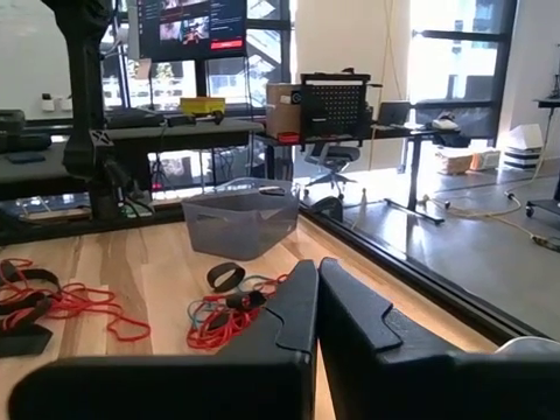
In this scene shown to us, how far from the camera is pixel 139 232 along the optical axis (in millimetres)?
695

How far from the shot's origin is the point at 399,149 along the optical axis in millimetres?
4013

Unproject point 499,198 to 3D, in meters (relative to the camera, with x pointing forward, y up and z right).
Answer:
(3.770, 0.112, 2.216)

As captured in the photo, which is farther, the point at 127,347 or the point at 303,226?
the point at 303,226

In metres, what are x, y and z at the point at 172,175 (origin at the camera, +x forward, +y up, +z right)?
(3.461, 0.314, -0.983)

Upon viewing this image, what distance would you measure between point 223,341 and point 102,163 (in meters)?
0.445

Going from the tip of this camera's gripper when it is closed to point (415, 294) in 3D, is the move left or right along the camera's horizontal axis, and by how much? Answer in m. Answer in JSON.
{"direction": "right", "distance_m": 0.158}

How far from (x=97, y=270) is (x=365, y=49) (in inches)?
150.31

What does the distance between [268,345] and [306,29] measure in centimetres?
386.4

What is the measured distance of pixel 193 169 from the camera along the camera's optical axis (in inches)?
136.93

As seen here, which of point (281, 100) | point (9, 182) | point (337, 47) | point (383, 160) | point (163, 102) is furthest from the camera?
point (383, 160)

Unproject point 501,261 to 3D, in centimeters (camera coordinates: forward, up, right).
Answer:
(248.7, -34.5, 147.1)

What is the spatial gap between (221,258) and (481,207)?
3564 millimetres

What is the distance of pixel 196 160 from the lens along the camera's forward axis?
136.45 inches

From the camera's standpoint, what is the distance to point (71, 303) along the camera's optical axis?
451mm

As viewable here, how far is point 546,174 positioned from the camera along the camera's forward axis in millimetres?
4688

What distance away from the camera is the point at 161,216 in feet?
2.428

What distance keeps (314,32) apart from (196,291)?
356.4cm

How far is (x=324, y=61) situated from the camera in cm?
365.7

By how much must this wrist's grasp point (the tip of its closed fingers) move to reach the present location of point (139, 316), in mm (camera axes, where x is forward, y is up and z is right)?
(323, -103, -172)

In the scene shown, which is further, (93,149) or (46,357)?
(93,149)

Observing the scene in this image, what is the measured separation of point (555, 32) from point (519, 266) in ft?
12.930

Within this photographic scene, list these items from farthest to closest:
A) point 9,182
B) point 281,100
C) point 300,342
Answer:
point 281,100 > point 9,182 > point 300,342

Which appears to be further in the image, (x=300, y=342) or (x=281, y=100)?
(x=281, y=100)

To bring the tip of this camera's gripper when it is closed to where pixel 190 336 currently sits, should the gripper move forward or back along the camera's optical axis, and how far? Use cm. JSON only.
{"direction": "forward", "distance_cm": 28.6}

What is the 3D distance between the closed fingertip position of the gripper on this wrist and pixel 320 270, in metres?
0.015

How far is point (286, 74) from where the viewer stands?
3.629 metres
